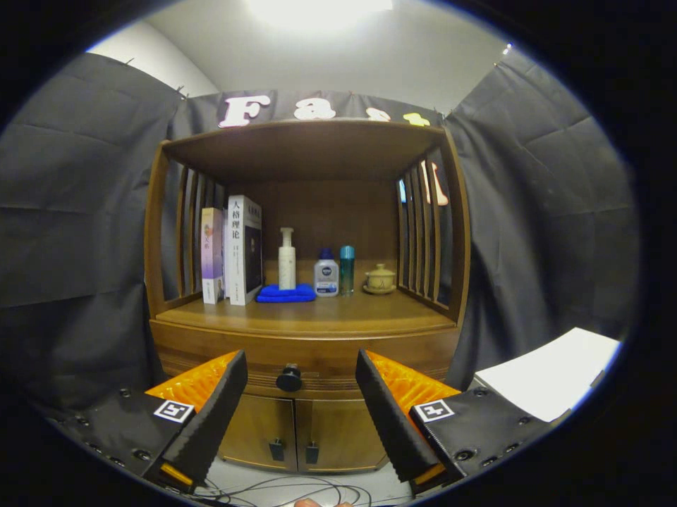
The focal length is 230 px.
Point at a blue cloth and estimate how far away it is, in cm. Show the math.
Location: (302, 293)
Opposite edges: (259, 293), (314, 293)
Apparent size = 314 - 259 = 55 px
Physical size ~ 12.7 cm
Depth = focal length * physical size / apparent size = 230 * 12.7 / 55 = 53.1 cm
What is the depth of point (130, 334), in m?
0.677
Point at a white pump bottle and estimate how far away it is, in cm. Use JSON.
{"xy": [286, 251], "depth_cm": 57.3}
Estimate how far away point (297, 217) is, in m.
0.667
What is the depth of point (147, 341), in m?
0.751
